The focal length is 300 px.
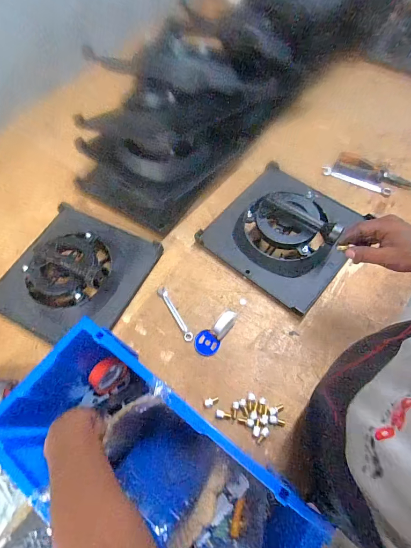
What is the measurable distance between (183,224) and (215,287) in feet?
0.618

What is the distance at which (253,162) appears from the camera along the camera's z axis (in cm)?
82.1

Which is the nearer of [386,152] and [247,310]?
[247,310]

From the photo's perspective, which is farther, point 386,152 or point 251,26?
point 386,152

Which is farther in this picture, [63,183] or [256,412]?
[63,183]

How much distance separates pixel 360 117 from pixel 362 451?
0.923 m

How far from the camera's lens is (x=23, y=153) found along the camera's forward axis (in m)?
0.892

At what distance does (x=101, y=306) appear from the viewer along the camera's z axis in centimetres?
64.5

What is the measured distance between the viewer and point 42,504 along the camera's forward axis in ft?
1.196

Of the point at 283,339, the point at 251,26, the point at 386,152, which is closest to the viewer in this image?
the point at 283,339

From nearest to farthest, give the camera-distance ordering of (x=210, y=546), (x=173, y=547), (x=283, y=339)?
(x=173, y=547)
(x=210, y=546)
(x=283, y=339)

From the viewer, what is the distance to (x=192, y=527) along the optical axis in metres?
0.397

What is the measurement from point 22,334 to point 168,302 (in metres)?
0.312

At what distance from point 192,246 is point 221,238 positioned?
2.85 inches

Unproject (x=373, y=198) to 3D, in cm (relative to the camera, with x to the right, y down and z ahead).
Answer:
(41.8, -18.7, 73.6)

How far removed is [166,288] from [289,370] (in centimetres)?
30.7

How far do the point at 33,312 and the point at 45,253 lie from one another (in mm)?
136

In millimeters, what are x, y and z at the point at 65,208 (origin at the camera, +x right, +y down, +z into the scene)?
(-353, -164, 769)

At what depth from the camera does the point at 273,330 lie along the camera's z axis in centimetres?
60.9

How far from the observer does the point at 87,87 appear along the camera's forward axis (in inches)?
33.25

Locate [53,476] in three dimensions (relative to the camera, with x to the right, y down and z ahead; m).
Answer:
(-0.166, 0.222, 0.332)

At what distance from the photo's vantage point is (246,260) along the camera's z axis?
26.76 inches

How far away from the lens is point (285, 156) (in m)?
0.823
